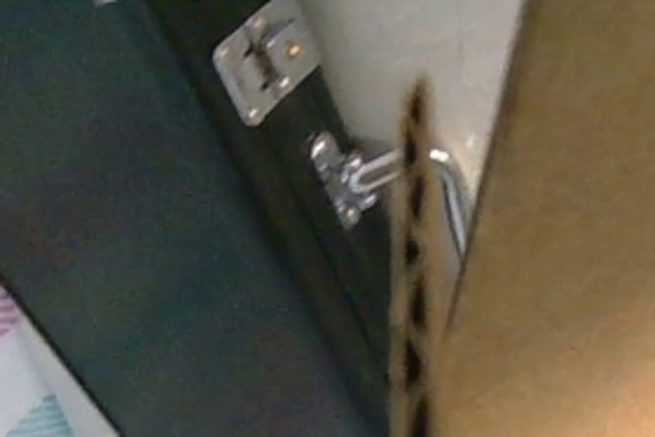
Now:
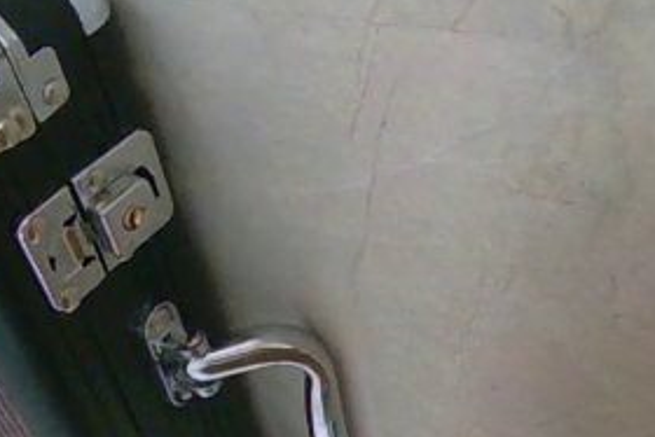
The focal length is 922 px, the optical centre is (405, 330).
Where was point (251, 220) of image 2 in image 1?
[377, 59]
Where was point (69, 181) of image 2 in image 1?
[243, 23]
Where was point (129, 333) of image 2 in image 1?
[301, 152]
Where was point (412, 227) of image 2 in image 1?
[492, 2]
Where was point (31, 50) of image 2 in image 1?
out of view
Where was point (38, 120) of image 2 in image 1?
out of view
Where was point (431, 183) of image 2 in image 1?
out of view
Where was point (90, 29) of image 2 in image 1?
out of view
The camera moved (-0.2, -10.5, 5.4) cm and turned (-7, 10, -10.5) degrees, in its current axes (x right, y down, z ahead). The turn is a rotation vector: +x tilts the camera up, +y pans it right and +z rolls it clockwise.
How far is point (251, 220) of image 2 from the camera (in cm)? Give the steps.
Match in image 1: (377, 59)
Lens distortion: small
Corrected for the turn = (377, 59) rotated by (7, -10, 10.5) degrees = (273, -90)
Disparity in y = -90 - 220 = -310 px
Pixels from centre = -90 - 330 = -420 px
Depth = (focal length * move down - pixels from centre * move ahead) / disparity = (922 * (-10.5) - (-420) * 5.4) / (-310) = (-9681 - (-2268)) / (-310) = -7413 / (-310) = 23.9 cm
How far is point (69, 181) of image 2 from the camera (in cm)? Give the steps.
Match in image 1: (243, 23)
Lens distortion: small
Corrected for the turn = (243, 23) rotated by (7, -10, 10.5) degrees = (134, -168)
Disparity in y = -168 - 181 = -349 px
Pixels from centre = -168 - 330 = -498 px
Depth = (focal length * move down - pixels from centre * move ahead) / disparity = (922 * (-10.5) - (-498) * 5.4) / (-349) = (-9681 - (-2689.2)) / (-349) = -6991.8 / (-349) = 20.0 cm
